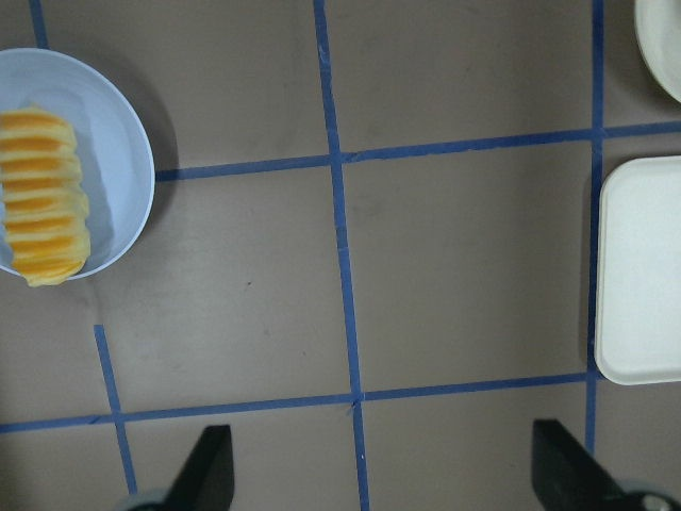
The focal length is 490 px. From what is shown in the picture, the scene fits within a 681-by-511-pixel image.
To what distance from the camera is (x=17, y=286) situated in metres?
0.478

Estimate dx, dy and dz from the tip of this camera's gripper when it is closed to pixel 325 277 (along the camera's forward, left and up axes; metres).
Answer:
(0.315, 0.029, 0.037)

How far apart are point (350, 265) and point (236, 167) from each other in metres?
0.139

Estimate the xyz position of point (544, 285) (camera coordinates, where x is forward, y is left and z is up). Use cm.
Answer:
(47.8, -19.4, -2.9)

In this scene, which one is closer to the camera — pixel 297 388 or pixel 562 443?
pixel 562 443

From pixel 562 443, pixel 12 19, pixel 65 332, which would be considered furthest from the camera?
pixel 65 332

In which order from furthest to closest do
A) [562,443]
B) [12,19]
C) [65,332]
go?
[65,332]
[12,19]
[562,443]

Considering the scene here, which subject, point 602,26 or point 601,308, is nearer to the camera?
point 602,26

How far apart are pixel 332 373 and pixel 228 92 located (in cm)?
28.4

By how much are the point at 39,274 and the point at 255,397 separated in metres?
0.228

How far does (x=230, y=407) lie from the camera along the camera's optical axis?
0.504 m

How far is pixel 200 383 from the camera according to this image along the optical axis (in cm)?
49.8

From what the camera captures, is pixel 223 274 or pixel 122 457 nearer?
pixel 223 274

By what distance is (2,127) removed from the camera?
0.404m

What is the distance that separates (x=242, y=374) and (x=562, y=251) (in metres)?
0.334

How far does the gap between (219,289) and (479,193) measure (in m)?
0.262

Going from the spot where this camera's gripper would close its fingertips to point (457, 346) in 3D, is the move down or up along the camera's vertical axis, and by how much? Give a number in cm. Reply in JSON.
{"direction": "down", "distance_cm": 3.3}

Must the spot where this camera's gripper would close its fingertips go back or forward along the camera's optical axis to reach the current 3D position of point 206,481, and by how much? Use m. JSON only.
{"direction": "back", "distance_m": 0.041}

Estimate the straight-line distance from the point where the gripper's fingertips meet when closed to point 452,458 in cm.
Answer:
40.4

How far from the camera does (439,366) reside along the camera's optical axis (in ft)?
1.626

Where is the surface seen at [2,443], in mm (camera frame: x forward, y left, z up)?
(512, 355, -196)

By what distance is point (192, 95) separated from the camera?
439mm

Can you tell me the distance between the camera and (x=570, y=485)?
0.121m

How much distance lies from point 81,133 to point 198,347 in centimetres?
22.6

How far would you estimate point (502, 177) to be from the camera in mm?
455

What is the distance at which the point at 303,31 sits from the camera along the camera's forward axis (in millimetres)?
427

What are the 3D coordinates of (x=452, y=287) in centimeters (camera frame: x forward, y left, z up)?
(47.8, -10.6, -3.1)
